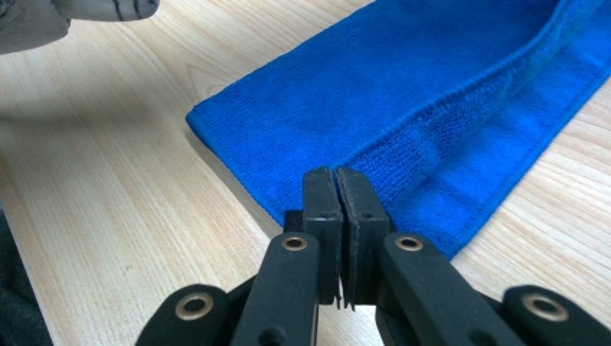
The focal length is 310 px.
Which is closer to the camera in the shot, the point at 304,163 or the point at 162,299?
the point at 162,299

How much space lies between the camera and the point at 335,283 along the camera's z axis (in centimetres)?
7.8

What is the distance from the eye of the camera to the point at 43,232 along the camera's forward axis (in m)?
0.155

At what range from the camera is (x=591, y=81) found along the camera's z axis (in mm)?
184

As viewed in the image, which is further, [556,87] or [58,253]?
[556,87]

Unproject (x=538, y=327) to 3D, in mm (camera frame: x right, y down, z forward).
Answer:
(37, 24, 49)

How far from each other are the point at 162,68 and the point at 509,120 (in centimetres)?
22.3

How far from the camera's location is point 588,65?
0.191m

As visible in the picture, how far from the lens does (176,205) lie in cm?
15.9

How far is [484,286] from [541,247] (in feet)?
0.109

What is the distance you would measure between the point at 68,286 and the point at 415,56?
230mm

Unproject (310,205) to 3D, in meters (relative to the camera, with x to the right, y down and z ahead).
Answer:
(0.002, 0.009, 0.083)

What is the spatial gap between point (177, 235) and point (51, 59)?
18.8 cm

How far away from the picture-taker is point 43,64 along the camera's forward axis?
0.228 meters

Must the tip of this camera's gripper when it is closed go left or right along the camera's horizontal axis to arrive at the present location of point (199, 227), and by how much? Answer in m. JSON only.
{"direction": "left", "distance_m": 0.060}

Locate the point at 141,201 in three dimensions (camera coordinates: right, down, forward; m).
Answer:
(-0.084, 0.015, 0.162)

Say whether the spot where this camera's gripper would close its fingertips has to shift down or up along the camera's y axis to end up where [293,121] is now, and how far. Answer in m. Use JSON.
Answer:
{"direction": "up", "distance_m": 0.036}

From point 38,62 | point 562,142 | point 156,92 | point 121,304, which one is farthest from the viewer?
point 38,62

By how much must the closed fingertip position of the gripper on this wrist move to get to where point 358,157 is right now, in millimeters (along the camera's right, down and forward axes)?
(17, -14, 41)

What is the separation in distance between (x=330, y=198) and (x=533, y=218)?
0.114 metres

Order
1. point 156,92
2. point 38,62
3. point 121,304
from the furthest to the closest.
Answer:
point 38,62 → point 156,92 → point 121,304

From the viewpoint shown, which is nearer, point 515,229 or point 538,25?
point 515,229

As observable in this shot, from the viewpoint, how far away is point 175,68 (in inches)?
8.53

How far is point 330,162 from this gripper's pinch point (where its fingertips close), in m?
0.054

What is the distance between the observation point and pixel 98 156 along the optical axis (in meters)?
0.179

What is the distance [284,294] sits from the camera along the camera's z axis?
0.055m

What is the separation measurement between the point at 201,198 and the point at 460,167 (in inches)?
5.26
